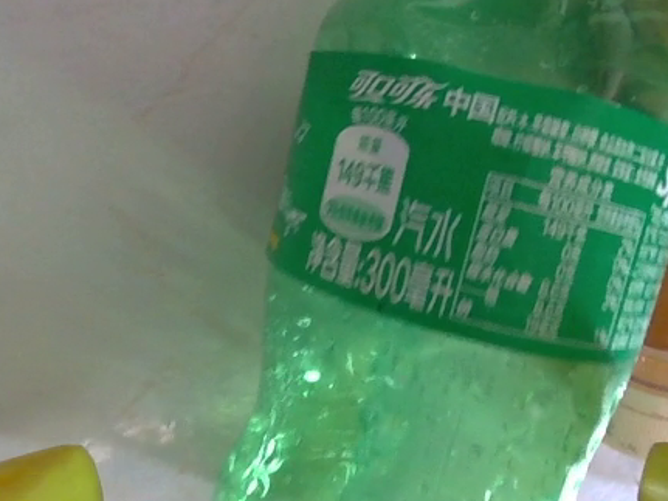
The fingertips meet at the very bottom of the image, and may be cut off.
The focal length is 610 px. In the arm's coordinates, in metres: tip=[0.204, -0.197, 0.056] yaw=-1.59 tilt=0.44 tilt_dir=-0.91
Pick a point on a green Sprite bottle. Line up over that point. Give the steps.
Green Sprite bottle: at (482, 269)
Spot straight below the gripper: (369, 477)
Gap right in the picture ≈ 0.008 m
Gap up in the picture ≈ 0.036 m
Picture right, in the arm's axes = (cos(yaw), sin(yaw)) = (cos(-1.59), sin(-1.59)) = (-0.019, -1.000)
Picture up, in the arm's axes = (-sin(yaw), cos(yaw)) = (1.000, -0.019)
Move = gap right × picture right + gap up × picture up = 0.008 × (-0.019, -1.000) + 0.036 × (1.000, -0.019) = (0.036, -0.009) m
New position = tip + move = (0.204, -0.197) + (0.036, -0.009) = (0.240, -0.206) m
Length of the move = √(0.036² + (-0.009)²) = 0.037 m
Lined up before moving (within 0.02 m)? 0.037 ≥ 0.02, so no
